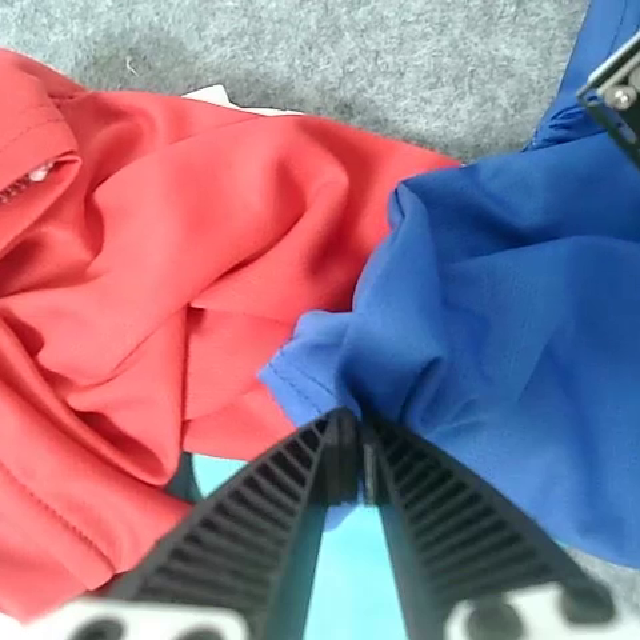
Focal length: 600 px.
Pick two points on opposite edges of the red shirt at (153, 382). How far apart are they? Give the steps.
Physical size ≈ 14.4 cm
Edges: (111, 578), (214, 105)
Size in pixels = √((214 - 111)² + (578 - 105)²) = 484 px
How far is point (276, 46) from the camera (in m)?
0.234
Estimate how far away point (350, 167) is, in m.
0.181
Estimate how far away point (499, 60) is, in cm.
21.1
